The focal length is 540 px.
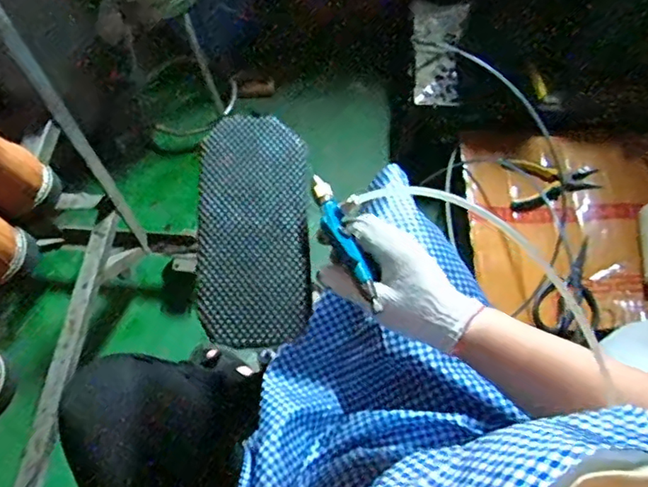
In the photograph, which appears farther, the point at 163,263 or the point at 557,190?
the point at 163,263

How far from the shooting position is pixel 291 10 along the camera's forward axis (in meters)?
1.29

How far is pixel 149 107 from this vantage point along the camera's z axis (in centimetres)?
133.9

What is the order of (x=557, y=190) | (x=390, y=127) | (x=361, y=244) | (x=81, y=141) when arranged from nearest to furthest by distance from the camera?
(x=361, y=244) < (x=81, y=141) < (x=557, y=190) < (x=390, y=127)

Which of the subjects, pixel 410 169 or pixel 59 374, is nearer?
pixel 59 374

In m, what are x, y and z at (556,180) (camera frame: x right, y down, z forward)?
(0.475, -0.128, 1.108)

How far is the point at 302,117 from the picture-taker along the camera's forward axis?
147.3 cm

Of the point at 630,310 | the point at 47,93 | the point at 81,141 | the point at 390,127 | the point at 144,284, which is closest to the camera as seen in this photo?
the point at 47,93

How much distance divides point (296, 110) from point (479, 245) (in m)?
0.66

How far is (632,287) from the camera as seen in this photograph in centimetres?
99.9

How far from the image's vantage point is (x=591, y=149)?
1.14 m

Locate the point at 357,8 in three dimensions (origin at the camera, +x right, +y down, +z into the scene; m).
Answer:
(0.073, -0.511, 1.177)

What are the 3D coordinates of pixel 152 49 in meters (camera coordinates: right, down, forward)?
(-0.388, -0.437, 1.224)

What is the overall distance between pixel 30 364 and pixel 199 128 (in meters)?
0.66

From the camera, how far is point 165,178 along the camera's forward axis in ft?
4.70

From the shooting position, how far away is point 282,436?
23.97 inches

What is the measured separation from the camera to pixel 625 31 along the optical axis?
103.3 centimetres

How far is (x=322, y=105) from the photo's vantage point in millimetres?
1426

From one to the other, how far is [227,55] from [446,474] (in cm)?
122.0

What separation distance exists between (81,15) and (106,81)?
16.2 cm

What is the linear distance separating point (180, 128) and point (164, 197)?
18.7 centimetres

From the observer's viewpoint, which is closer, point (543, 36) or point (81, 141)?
point (81, 141)

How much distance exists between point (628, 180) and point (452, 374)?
76.8 cm
